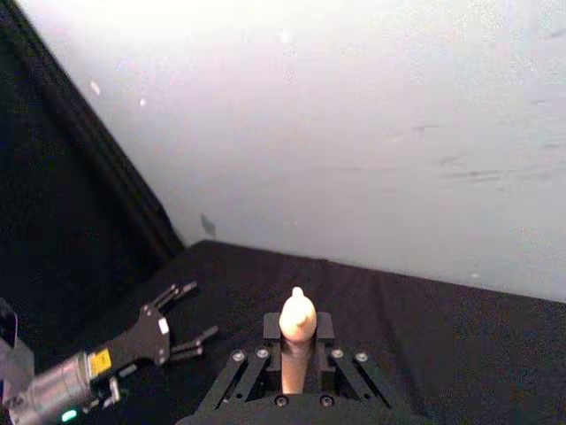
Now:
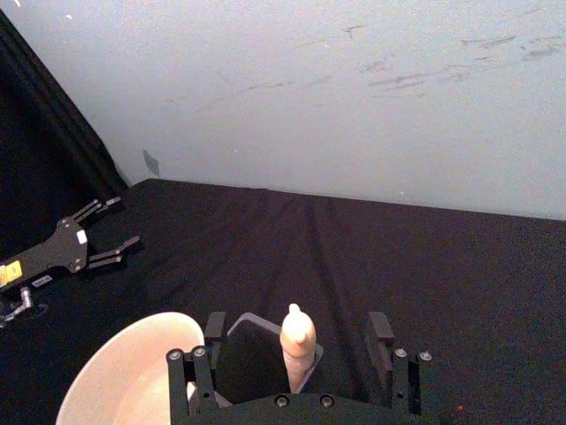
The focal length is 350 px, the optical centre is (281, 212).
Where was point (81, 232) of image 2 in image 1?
[163, 321]
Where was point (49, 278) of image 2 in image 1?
[134, 368]
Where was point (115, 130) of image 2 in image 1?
[175, 195]
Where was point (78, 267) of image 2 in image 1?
[162, 359]
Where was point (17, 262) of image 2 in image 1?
[105, 351]
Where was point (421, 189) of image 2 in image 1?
[498, 274]
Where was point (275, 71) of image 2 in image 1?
[342, 158]
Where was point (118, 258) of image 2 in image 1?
[199, 351]
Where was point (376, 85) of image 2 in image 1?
[449, 177]
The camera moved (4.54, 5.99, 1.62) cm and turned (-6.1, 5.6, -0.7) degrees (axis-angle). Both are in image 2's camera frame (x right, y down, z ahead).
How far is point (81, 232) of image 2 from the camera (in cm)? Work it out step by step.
In image 1: (163, 321)
Lens distortion: small
Without the rotation = (163, 321) rotated by (6.1, -5.6, 0.7) degrees = (126, 283)
Parallax in y = 283 - 232 = 51 px
Pixels from centre = 283 - 212 = 71 px
Depth = (focal length * move down - pixels from centre * move ahead) / parallax = (350 * 5.99 - 71 * 1.62) / 51 = (2096.5 - 115.02) / 51 = 1981.48 / 51 = 38.9 cm
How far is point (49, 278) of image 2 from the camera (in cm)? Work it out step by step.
In image 1: (134, 368)
Lens distortion: small
Without the rotation = (134, 368) rotated by (6.1, -5.6, 0.7) degrees = (97, 329)
Parallax in y = 329 - 278 = 51 px
Pixels from centre = 329 - 212 = 117 px
Depth = (focal length * move down - pixels from centre * move ahead) / parallax = (350 * 5.99 - 117 * 1.62) / 51 = (2096.5 - 189.54) / 51 = 1906.96 / 51 = 37.4 cm
